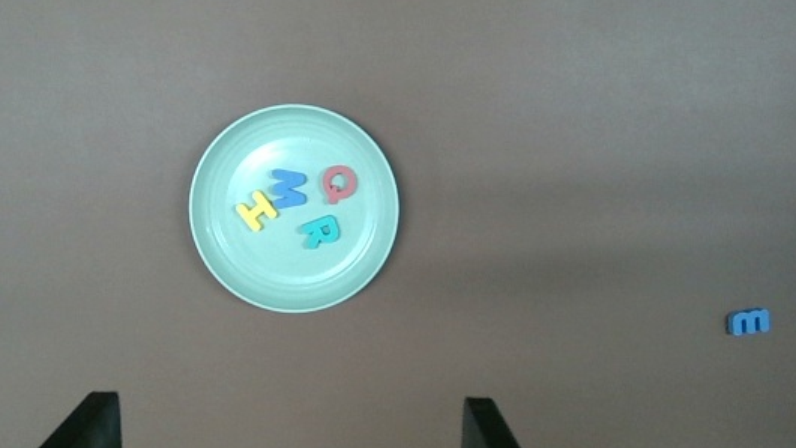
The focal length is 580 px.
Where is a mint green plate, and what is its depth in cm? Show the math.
Pixel: (316, 253)
Opposite edges: (189, 208), (398, 208)
Apparent size = 398 − 189 = 209 px
Real size ≈ 19.9 cm
Depth = focal length × real size ÷ apparent size = 580 × 19.9 ÷ 209 = 55.2 cm
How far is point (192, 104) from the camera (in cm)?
56.7
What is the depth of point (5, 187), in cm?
57.6
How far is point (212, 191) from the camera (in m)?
0.56
